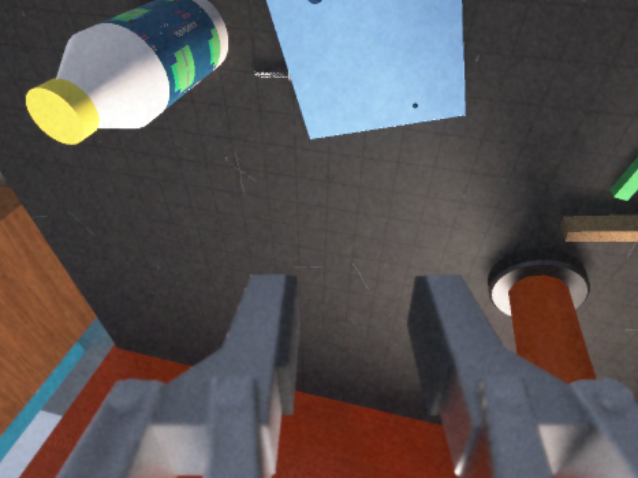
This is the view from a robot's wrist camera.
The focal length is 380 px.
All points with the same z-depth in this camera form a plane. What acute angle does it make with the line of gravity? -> 46°
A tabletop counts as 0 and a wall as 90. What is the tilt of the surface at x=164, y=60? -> 90°
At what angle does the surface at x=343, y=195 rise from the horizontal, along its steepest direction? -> 0°
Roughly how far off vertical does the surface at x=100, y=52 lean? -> 27°
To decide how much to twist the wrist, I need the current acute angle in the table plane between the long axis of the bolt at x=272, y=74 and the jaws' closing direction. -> 2°
